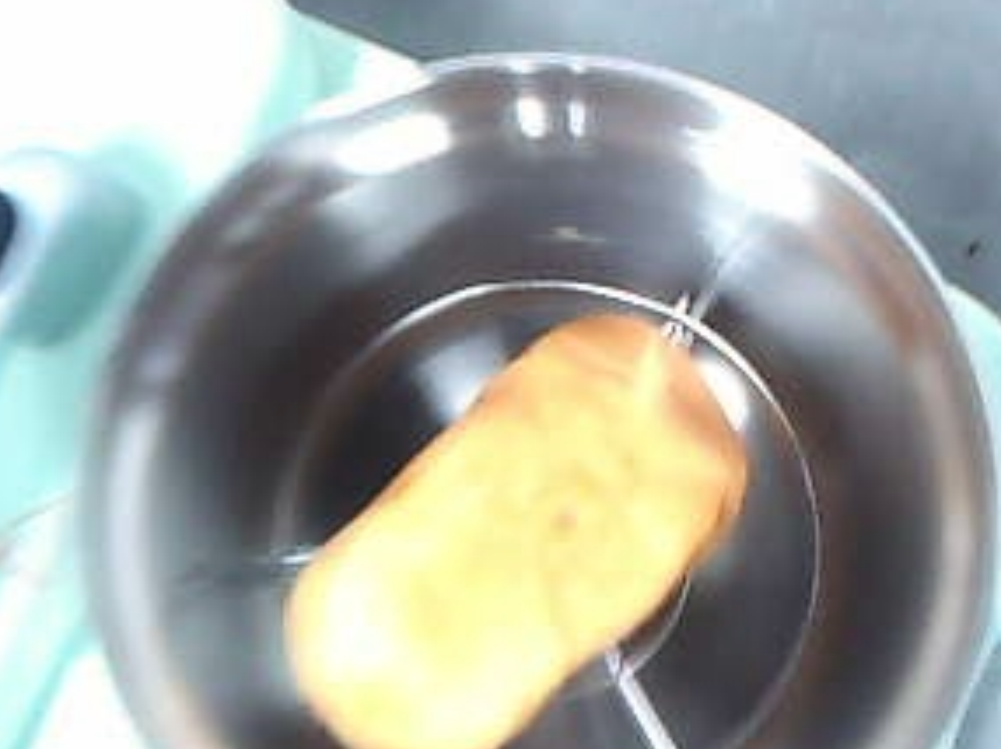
- the potato distance to camera: 26 centimetres
- the potato span across: 5 centimetres
- camera range to the small steamer: 26 centimetres
